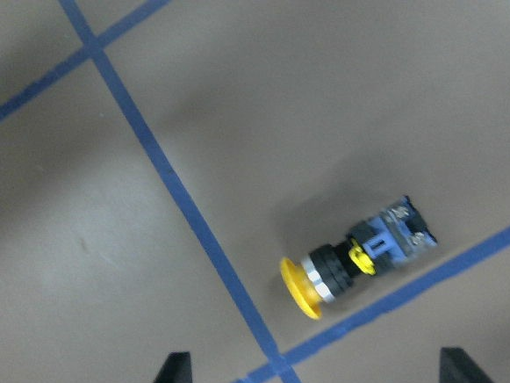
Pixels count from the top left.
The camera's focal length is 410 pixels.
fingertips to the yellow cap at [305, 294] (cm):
9.8
